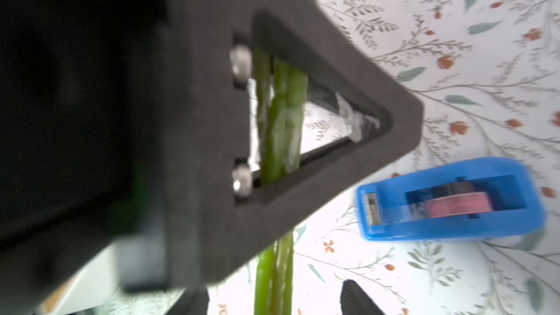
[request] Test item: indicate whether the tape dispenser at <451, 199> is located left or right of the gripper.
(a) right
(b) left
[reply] (a) right
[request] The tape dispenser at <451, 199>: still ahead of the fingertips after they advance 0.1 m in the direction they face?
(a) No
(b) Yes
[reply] (a) No
